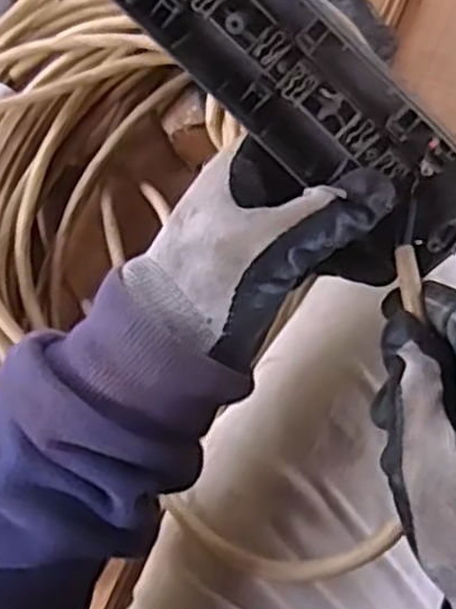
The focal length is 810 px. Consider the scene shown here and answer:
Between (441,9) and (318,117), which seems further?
(441,9)

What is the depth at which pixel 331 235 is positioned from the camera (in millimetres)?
323

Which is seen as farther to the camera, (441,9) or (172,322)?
(441,9)

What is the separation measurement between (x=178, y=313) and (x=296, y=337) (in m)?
0.15

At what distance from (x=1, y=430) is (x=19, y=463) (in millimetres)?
17

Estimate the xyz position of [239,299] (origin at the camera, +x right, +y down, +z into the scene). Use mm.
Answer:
(5, -2, 321)

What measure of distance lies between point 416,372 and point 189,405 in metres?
0.09

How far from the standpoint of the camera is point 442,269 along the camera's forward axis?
0.43 m

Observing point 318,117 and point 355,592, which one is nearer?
point 318,117

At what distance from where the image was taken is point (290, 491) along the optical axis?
0.42m

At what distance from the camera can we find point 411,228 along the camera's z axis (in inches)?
13.39

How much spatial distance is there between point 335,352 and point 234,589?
0.12m

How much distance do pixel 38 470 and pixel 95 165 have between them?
0.27 metres

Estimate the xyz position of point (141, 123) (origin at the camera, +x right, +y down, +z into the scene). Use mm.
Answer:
(-62, -128, 573)

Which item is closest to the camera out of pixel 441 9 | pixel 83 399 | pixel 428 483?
pixel 428 483

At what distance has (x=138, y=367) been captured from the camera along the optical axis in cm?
32.6

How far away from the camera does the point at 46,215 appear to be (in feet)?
1.87

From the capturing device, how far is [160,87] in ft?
1.86

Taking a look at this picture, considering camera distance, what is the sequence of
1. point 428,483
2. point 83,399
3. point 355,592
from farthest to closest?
point 355,592, point 83,399, point 428,483

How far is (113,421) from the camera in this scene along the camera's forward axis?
0.33 m

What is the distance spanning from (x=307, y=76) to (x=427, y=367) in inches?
5.04

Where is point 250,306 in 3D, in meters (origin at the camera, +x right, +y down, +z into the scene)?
(0.009, 0.000, 0.327)

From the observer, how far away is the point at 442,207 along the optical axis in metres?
0.34
